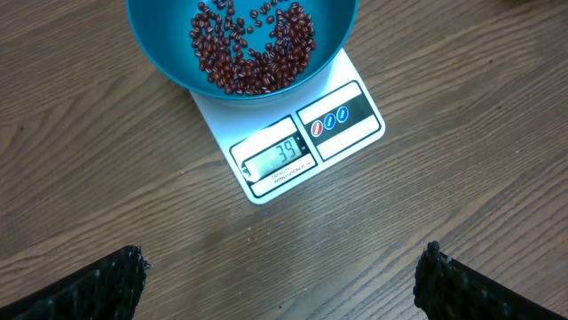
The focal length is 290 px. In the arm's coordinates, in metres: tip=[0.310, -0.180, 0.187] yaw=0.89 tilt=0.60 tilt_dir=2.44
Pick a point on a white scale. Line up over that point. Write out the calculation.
White scale: at (285, 139)
Where the gripper would land: (281, 221)
Offset right in the picture ≈ 0.002 m
Offset up in the picture ≈ 0.079 m
Picture right, in the arm's axes = (cos(yaw), sin(yaw)) = (cos(0.89), sin(0.89)) = (0.629, 0.777)
Picture up, in the arm's axes = (-sin(yaw), cos(yaw)) = (-0.777, 0.629)
Move = offset right * picture right + offset up * picture up = 0.002 * (0.629, 0.777) + 0.079 * (-0.777, 0.629) = (-0.060, 0.051) m
New position = tip + move = (0.310, -0.180) + (-0.060, 0.051) = (0.250, -0.129) m
Length of the move = sqrt((-0.060)^2 + 0.051^2) = 0.079 m
Lined up to begin with (within 0.02 m)? 0.079 >= 0.02, so no
